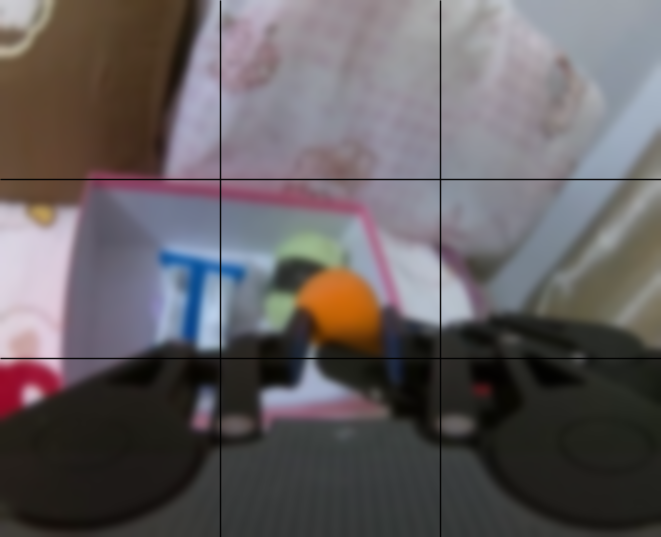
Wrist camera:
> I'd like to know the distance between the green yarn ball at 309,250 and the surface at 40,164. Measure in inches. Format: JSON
{"answer_in": 12}
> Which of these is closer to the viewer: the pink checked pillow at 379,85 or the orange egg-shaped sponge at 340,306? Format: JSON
{"answer": "orange egg-shaped sponge"}
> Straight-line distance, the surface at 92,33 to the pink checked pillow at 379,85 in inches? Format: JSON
{"answer_in": 12}
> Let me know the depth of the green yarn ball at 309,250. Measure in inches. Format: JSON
{"answer_in": 15}
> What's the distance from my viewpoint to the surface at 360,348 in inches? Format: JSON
{"answer_in": 6}
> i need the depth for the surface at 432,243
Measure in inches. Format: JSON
{"answer_in": 23}
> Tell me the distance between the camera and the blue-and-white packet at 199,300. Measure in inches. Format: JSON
{"answer_in": 13}
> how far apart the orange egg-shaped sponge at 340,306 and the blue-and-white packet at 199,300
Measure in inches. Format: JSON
{"answer_in": 8}
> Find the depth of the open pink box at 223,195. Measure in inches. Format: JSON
{"answer_in": 13}
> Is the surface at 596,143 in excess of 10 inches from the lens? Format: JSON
{"answer": true}
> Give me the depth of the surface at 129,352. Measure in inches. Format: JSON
{"answer_in": 13}
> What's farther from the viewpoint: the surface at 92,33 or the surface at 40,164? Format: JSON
{"answer": "surface at 40,164"}
